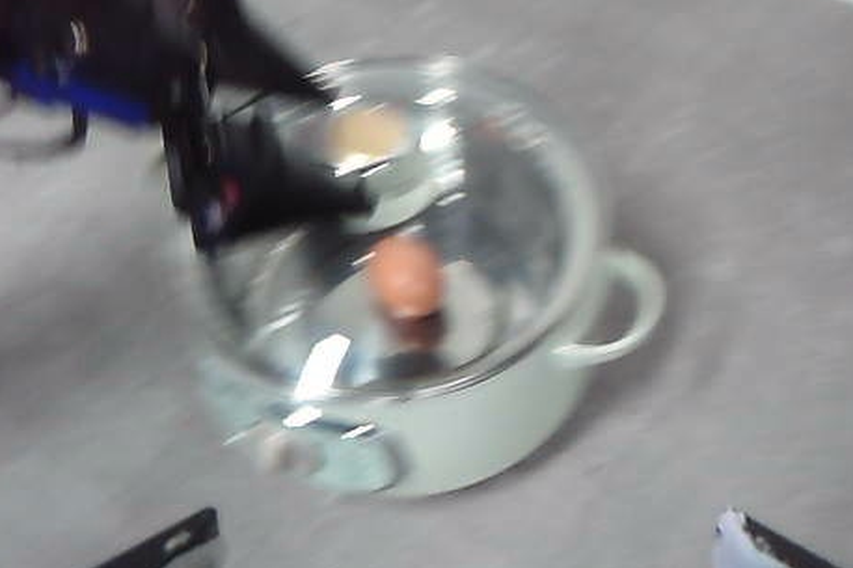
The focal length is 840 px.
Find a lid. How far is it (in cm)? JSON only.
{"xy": [414, 295], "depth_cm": 50.0}
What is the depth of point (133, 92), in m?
0.362
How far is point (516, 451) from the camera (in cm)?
48.1
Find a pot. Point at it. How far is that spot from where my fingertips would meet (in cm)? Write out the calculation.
Where the fingertips would meet: at (472, 529), depth ~ 13.4 cm
Pot: at (343, 397), depth ~ 39.9 cm
Ahead = object depth - fingertip depth = 39.9 - 13.4 = 26.5 cm
Right of the fingertips ~ -6.1 cm
Down from the fingertips ~ -1.2 cm
Distance = sqrt(ahead**2 + right**2 + down**2) = sqrt(26.5**2 + (-6.1)**2 + (-1.2)**2) = 27.2 cm
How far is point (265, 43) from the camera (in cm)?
39.4
